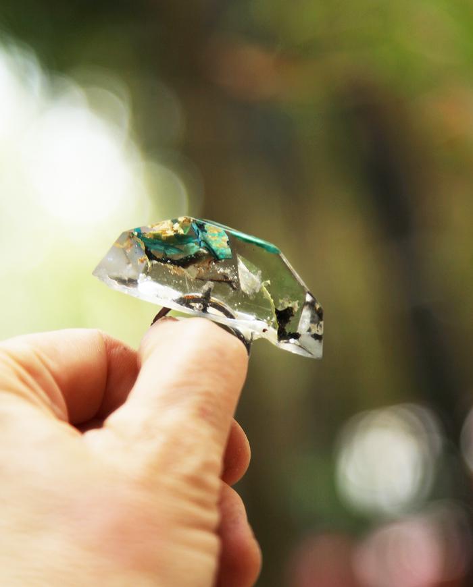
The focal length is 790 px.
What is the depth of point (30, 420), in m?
0.112
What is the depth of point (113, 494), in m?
0.106
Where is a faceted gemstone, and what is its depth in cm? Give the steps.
Position in the image: (217, 281)
Edges: (116, 242), (321, 319)
Span in pixels = sqrt((321 - 116)^2 + (319 - 242)^2) = 219 px
Actual span ≈ 3.9 cm
Depth = focal length * actual span / span in pixels = 790 * 3.9 / 219 = 14.1 cm
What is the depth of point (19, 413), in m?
0.112
